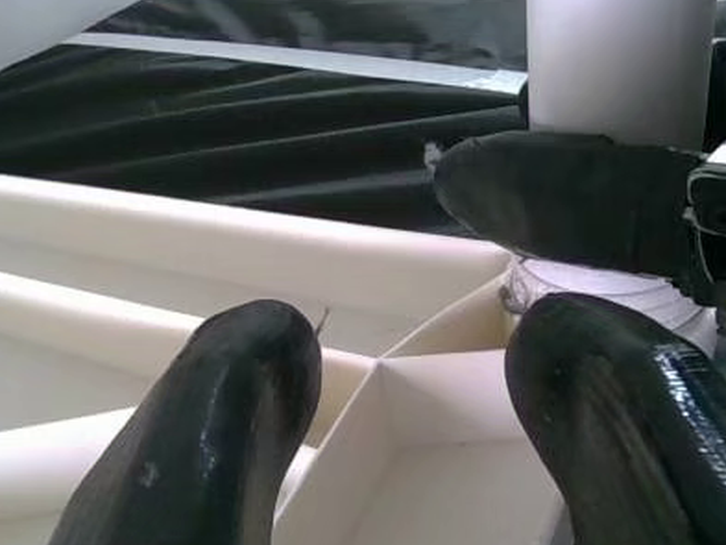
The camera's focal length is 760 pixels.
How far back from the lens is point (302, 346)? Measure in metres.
0.093 metres.
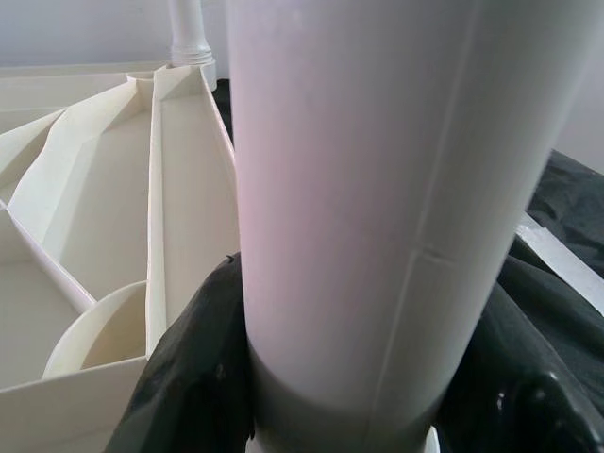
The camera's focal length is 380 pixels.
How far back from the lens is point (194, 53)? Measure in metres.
0.415 metres.
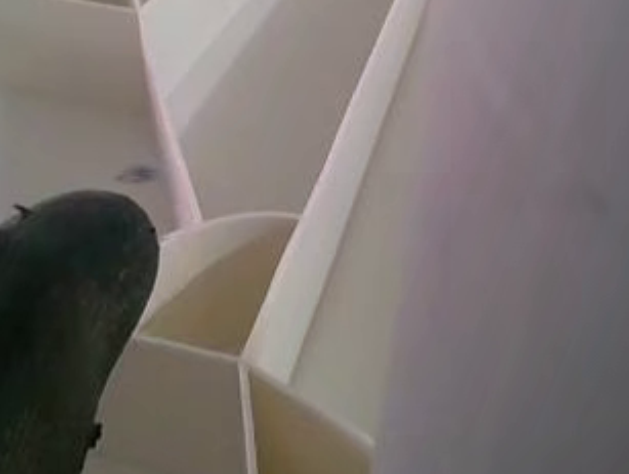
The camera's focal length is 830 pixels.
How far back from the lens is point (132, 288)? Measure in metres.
0.091 metres.
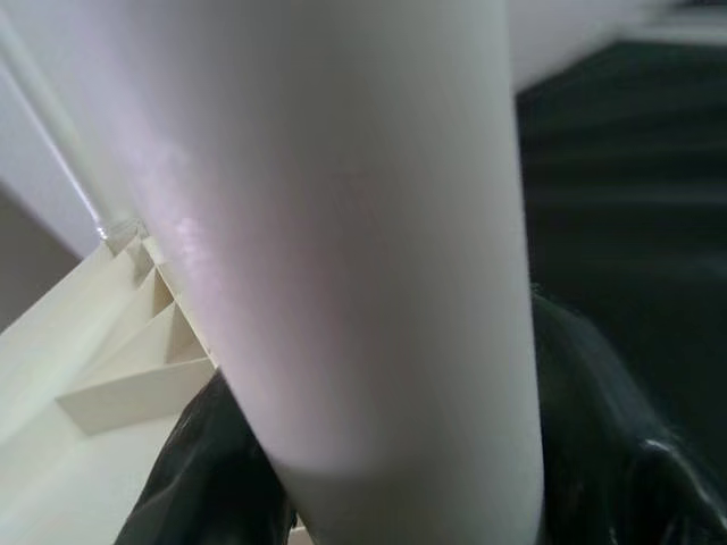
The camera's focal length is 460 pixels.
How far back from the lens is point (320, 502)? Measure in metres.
0.060 metres.
